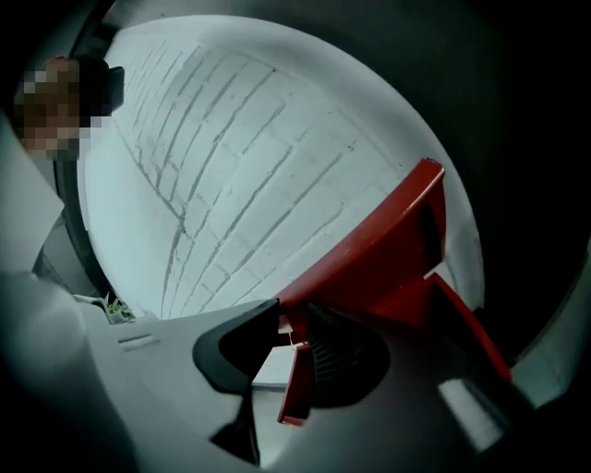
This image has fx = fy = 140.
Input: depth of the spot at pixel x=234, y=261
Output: roughly 12.2 in
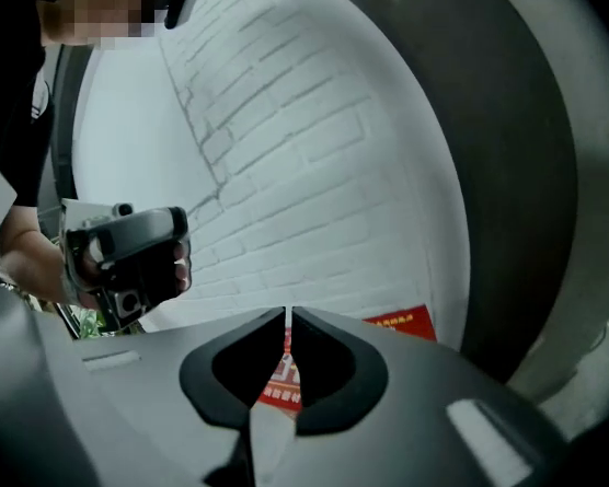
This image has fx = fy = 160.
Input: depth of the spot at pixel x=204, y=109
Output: roughly 11.0 in
